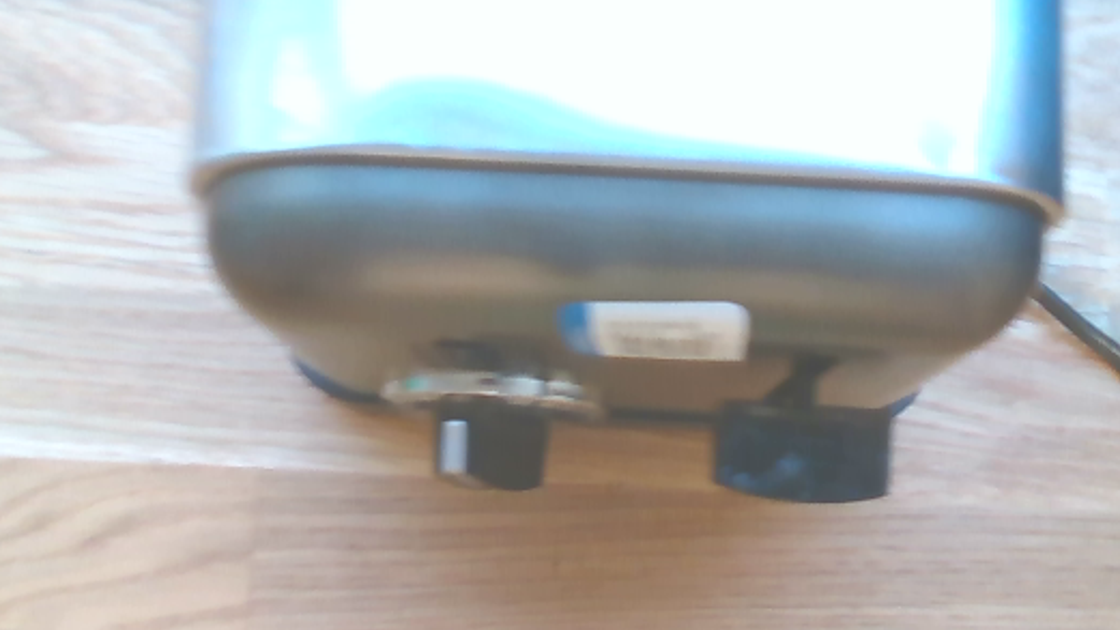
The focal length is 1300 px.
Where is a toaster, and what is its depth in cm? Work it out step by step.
Pixel: (615, 115)
Edges: (196, 153), (1060, 153)
Apparent size = 1060 - 196 = 864 px
Actual size ≈ 14.6 cm
Distance from the camera = focal length · actual size / apparent size = 1300 · 14.6 / 864 = 22.0 cm
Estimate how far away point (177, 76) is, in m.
0.402
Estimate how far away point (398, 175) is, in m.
0.216
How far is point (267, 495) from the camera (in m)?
0.382
